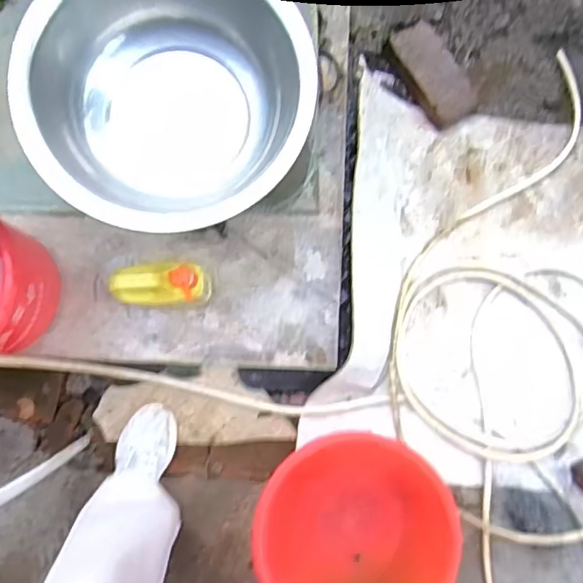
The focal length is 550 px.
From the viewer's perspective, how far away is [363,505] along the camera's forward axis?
1011 millimetres

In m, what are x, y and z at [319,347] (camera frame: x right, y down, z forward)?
(0.056, 0.111, 1.098)

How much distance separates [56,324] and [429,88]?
0.934 metres

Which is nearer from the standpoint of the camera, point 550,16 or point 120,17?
point 120,17

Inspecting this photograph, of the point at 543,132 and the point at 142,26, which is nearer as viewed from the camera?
the point at 142,26

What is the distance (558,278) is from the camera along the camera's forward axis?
118.5cm

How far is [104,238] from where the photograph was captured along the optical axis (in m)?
1.105

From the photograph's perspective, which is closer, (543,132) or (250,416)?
(250,416)

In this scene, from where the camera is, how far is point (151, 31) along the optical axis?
655 mm

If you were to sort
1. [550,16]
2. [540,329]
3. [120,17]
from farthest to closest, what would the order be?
[550,16], [540,329], [120,17]

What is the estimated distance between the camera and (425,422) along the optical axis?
110.4cm

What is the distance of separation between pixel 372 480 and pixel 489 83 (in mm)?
924

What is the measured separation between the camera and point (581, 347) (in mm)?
1139

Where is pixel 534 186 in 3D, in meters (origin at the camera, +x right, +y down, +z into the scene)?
(0.546, -0.237, 1.246)

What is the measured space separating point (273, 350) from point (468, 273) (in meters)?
0.465

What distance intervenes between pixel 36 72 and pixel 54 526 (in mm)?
876

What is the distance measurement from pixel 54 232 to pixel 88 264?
0.099 metres

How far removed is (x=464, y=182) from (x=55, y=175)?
36.85 inches

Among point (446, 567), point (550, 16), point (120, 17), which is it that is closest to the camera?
point (120, 17)

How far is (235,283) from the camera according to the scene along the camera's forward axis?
1110mm

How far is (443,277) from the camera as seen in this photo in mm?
1222

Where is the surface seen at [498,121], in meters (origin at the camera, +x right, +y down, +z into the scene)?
(0.476, -0.390, 1.274)

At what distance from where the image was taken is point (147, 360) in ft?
3.591
